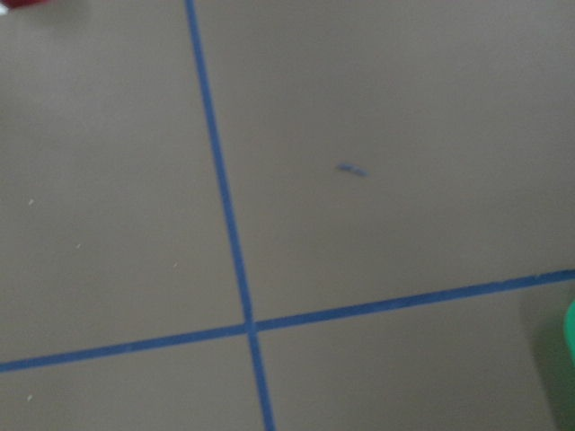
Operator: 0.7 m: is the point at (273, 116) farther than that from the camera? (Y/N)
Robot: N.
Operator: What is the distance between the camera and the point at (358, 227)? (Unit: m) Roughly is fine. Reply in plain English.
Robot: It's about 0.40 m away.
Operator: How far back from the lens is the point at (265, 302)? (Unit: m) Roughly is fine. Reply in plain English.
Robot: The depth is 0.40 m.
